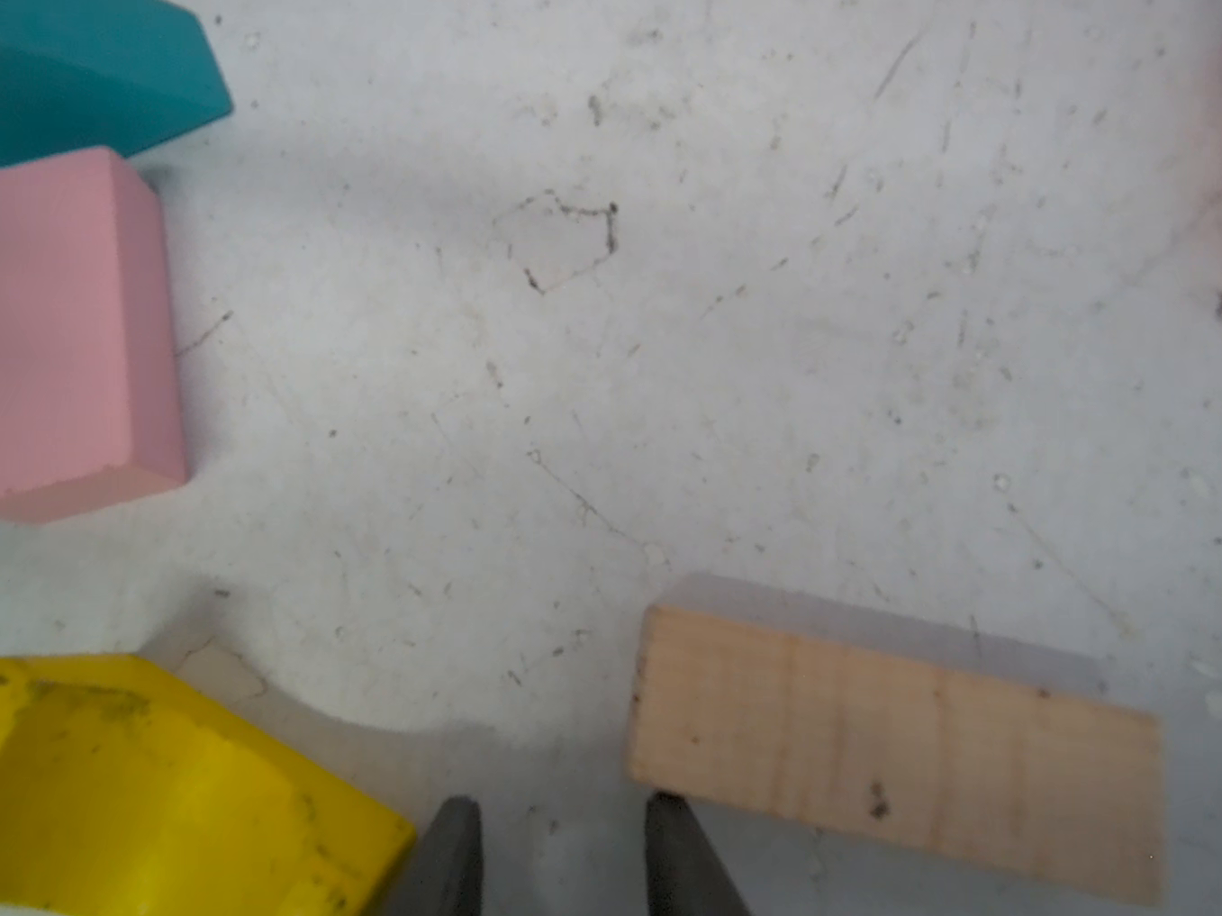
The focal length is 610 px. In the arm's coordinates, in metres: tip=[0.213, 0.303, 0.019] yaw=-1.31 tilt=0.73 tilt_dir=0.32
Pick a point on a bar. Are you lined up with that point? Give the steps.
Bar: at (903, 750)
Where the gripper would land if lowered straight down: (554, 815)
Offset right in the picture ≈ 0.052 m
Offset up in the picture ≈ 0.011 m
Picture right, in the arm's axes = (cos(yaw), sin(yaw)) = (cos(-1.31), sin(-1.31)) = (0.258, -0.966)
Picture up, in the arm's axes = (-sin(yaw), cos(yaw)) = (0.966, 0.258)
Move = offset right × picture right + offset up × picture up = 0.052 × (0.258, -0.966) + 0.011 × (0.966, 0.258) = (0.024, -0.047) m
Target = tip + move = (0.213, 0.303) + (0.024, -0.047) = (0.237, 0.256) m
Length of the move = √(0.024² + (-0.047)²) = 0.053 m
Lined up (within 0.02 m)? 0.053 ≥ 0.02, so no
